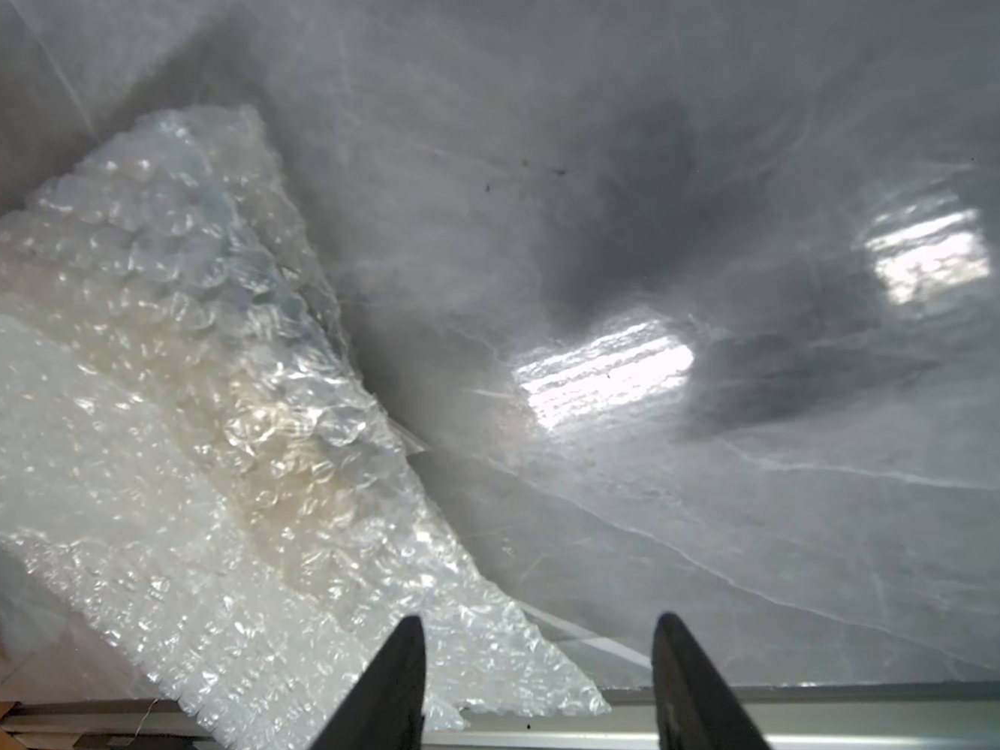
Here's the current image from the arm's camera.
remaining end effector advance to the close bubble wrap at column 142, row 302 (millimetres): 47
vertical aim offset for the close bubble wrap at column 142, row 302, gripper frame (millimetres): up: 46
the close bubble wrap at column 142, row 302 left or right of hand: left
